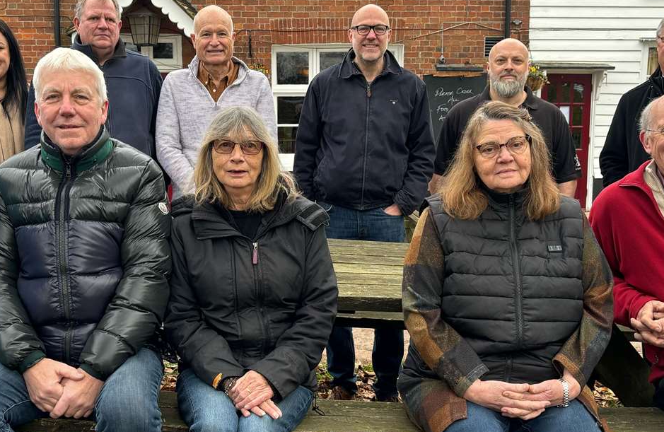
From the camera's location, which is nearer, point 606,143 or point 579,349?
point 579,349

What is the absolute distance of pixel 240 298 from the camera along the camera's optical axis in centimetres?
307

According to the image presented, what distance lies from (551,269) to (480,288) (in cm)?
26

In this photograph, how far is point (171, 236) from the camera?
3.15m

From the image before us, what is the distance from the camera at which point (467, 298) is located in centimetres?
301

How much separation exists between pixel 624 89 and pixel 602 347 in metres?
10.8

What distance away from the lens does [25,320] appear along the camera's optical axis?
296cm

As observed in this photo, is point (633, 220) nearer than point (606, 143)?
Yes

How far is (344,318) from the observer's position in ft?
14.0

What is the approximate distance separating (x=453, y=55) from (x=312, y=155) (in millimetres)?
8091

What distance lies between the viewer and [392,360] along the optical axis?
466cm

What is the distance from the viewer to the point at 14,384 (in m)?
2.87

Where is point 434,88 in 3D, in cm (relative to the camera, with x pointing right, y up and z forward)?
(148, 184, 1262)

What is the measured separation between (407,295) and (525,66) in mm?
2622

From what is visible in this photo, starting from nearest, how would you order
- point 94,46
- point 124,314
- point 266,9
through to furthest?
point 124,314, point 94,46, point 266,9

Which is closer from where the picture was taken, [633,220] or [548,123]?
[633,220]

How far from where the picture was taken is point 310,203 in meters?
3.18

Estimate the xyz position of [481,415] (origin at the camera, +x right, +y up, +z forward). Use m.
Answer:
(0.50, -0.67, 2.89)

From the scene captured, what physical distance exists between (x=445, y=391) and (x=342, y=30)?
9.99m

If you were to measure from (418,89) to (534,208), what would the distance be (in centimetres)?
201

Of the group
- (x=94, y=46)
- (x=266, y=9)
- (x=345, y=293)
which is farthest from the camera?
(x=266, y=9)

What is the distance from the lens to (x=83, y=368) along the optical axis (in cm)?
288

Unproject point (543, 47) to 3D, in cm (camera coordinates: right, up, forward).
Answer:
(308, 245, 1287)
